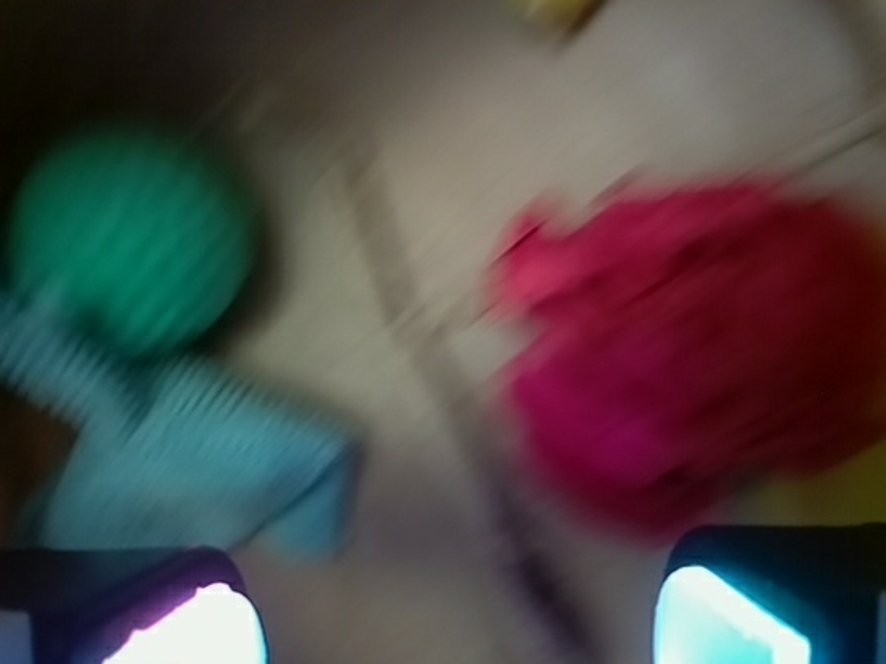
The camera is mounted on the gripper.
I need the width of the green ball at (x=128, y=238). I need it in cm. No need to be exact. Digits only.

4

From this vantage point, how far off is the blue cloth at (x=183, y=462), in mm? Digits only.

103

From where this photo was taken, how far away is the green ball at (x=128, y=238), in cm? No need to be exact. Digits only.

9

